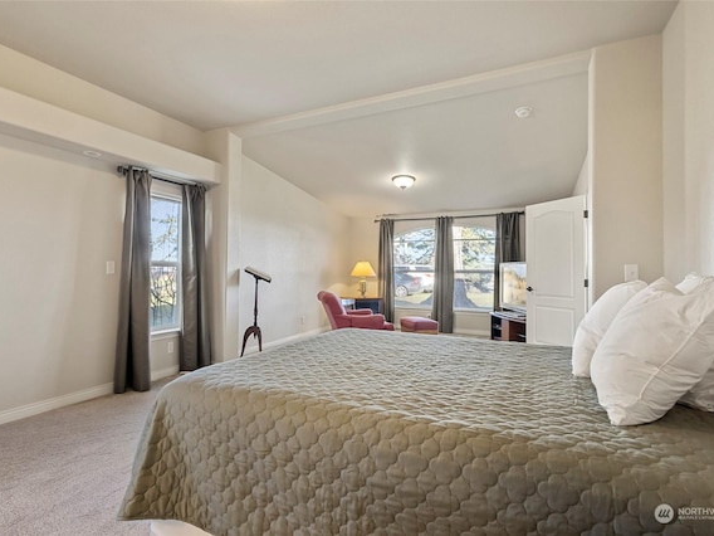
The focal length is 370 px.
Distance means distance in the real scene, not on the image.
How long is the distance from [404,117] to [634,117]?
196 centimetres

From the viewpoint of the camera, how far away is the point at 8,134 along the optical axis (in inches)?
102

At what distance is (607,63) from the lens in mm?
2662

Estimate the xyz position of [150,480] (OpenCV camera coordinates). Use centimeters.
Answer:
(-77, 78, 136)

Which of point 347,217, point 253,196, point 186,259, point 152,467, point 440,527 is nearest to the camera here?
point 440,527

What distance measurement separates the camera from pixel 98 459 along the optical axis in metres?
2.16

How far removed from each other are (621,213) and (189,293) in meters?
3.88

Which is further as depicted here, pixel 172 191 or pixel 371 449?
pixel 172 191

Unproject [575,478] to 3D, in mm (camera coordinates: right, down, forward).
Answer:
(479, 463, 839)

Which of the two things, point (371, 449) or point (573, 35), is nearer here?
point (371, 449)

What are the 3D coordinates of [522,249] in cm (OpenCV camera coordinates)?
(271, -30, 625)

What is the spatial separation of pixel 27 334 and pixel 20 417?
0.61 metres

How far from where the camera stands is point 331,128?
4.21 m

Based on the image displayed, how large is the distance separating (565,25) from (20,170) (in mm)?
3927

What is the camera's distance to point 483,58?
2808mm

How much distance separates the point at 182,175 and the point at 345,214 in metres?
4.02

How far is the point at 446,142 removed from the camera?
432 cm

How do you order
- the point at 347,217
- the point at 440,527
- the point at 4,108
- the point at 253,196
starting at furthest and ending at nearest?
the point at 347,217 → the point at 253,196 → the point at 4,108 → the point at 440,527

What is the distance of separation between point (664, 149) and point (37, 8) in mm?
4044

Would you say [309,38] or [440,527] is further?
[309,38]

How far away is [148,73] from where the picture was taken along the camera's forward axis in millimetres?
2943

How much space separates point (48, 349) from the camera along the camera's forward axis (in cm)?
290

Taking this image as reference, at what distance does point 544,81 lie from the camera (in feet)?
10.3
